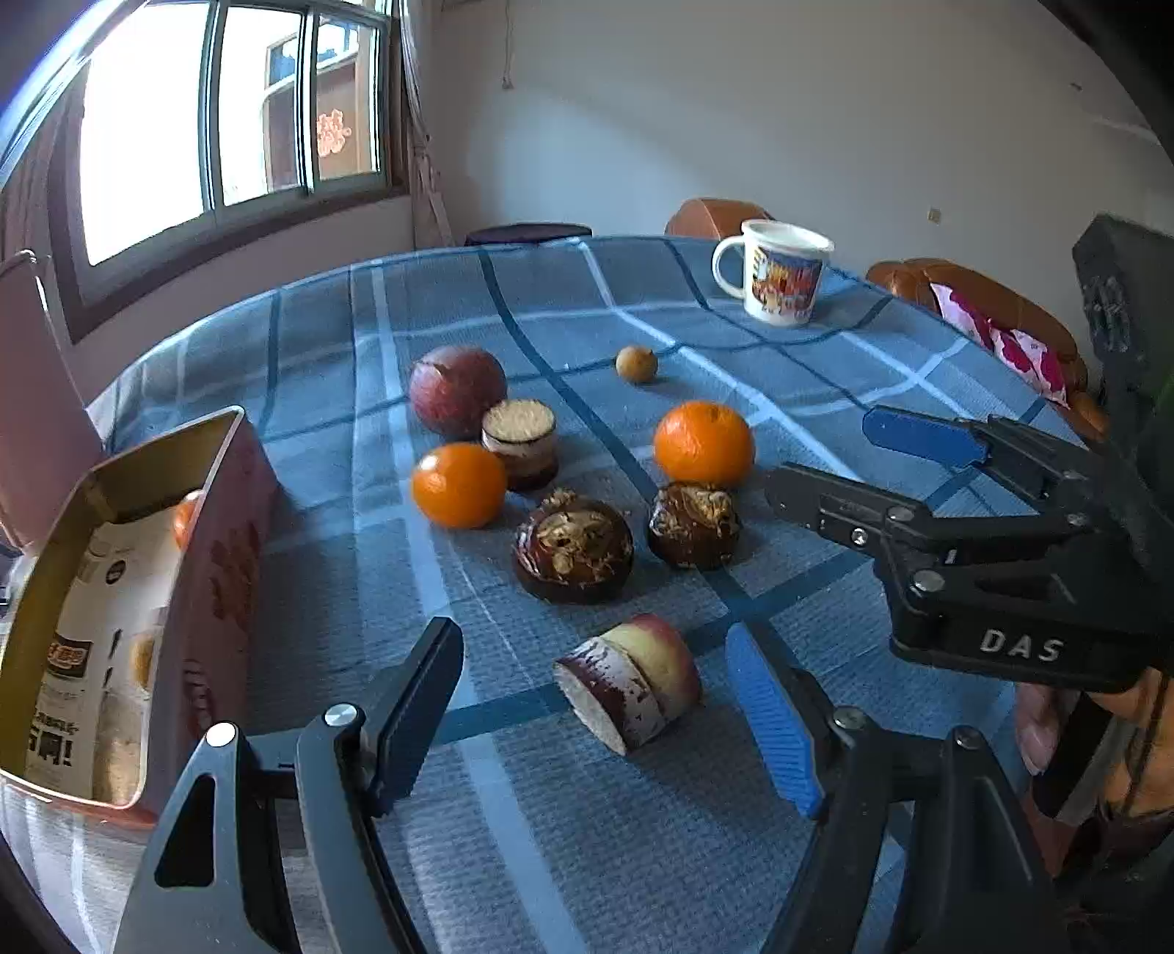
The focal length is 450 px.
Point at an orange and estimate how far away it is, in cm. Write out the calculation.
Location: (703, 442)
Edge pixels: (654, 435), (754, 450)
Apparent size = sqrt((754 - 654)**2 + (450 - 435)**2) = 101 px
Actual size ~ 4.6 cm
Depth = focal length * actual size / apparent size = 450 * 4.6 / 101 = 20.5 cm
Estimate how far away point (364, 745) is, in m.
0.07
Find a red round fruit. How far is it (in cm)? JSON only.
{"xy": [458, 382], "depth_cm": 20.6}
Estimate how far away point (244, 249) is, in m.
0.91
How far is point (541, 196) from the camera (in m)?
2.06
